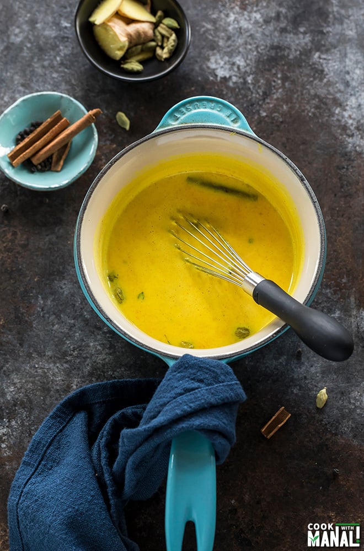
**Question:** Range to the pot rim in cm? Return JSON.
**Answer:** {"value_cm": 66.2}

**Question:** What's the distance from my viewpoint to the fresh ginger piece at <121, 35> in cm? Return JSON.
**Answer:** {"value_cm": 74.1}

**Question:** Now find how far the whisk at <261, 288> is from the cinnamon stick at <65, 136>. Use cm. Return JSON.
**Answer:** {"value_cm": 23.5}

**Question:** What's the depth of the cinnamon stick at <65, 136> in this frame in cm? Return JSON.
**Answer:** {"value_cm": 74.4}

